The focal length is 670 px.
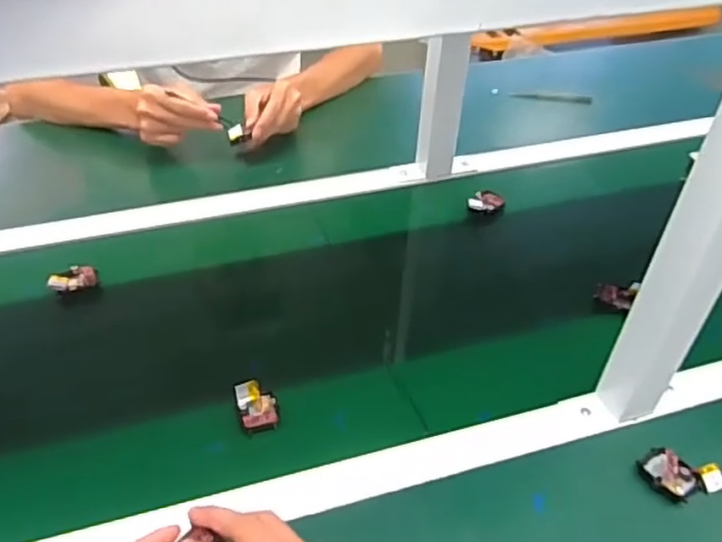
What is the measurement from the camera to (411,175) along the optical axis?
904 millimetres

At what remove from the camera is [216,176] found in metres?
0.946

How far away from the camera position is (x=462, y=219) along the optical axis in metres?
0.921

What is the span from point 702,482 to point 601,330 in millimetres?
193

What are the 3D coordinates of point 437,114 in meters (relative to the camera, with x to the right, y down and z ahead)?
(0.094, -0.194, 0.857)

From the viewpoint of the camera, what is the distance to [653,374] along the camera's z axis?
565 mm

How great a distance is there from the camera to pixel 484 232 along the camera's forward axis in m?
0.886

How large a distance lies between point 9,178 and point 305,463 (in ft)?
2.073

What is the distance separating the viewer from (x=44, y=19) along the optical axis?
0.913 ft

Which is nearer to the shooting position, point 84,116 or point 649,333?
point 649,333

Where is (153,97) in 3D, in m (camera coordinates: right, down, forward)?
(-0.265, -0.218, 0.851)

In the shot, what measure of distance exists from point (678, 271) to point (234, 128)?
0.599 m

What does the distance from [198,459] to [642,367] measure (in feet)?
1.262

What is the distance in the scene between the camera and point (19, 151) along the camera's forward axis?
37.37 inches

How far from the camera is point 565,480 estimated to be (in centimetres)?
54.3

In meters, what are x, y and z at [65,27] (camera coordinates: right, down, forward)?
(-0.125, -0.102, 0.284)

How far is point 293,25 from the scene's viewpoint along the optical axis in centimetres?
32.6

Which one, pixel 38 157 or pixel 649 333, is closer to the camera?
pixel 649 333

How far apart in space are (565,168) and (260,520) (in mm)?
692

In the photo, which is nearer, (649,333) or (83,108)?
(649,333)

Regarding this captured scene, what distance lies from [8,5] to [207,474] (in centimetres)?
40.1
